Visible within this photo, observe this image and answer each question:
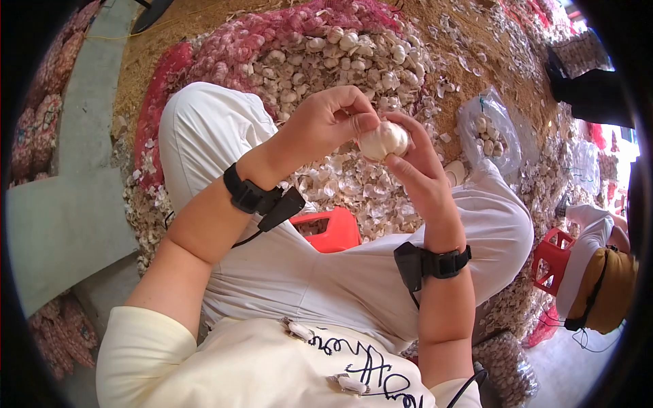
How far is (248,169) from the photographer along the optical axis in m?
0.222

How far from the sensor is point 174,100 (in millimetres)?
242

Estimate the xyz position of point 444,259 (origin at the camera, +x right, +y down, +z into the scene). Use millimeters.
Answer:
(149, 64, 227)

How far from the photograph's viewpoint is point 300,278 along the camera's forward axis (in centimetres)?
31.3

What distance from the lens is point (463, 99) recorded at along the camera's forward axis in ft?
1.948

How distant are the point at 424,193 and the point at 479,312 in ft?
3.522

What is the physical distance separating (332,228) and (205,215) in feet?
1.144

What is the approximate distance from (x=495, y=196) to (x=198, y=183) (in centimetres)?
53.9

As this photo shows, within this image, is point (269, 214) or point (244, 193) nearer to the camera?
point (244, 193)

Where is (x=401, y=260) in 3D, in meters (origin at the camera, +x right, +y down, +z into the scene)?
(0.100, 0.068, 0.257)

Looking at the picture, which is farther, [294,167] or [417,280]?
[417,280]

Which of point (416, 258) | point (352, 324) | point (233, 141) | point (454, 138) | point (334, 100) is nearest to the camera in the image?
point (334, 100)

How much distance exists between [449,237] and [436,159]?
97 millimetres

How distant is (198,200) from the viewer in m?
0.230

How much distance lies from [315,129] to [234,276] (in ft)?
0.861

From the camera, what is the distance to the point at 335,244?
18.76 inches

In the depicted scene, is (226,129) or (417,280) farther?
(226,129)

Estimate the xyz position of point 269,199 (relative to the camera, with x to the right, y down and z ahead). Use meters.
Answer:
(-0.071, -0.012, 0.259)

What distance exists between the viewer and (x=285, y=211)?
0.264 m

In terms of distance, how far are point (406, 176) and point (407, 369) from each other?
229 millimetres

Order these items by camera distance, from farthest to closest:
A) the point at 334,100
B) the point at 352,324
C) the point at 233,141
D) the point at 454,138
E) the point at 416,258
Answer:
the point at 454,138 → the point at 233,141 → the point at 352,324 → the point at 416,258 → the point at 334,100

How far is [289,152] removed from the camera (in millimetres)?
209

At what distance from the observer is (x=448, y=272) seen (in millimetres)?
227
